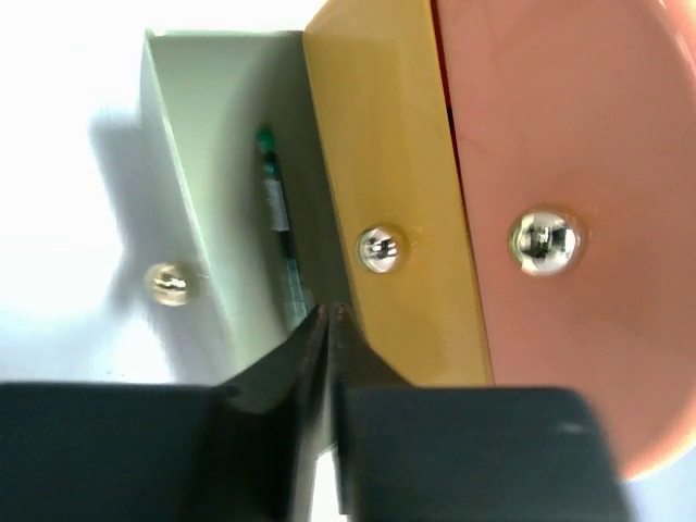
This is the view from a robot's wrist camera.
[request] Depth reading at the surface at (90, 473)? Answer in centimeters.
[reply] 3.0 cm.
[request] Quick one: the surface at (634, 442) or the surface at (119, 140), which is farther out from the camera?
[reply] The surface at (119, 140).
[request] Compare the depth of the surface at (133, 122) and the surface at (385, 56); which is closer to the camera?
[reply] The surface at (385, 56).
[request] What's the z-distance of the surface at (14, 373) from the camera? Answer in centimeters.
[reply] 22.2 cm.
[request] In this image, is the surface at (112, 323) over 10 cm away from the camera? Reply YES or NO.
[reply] YES.
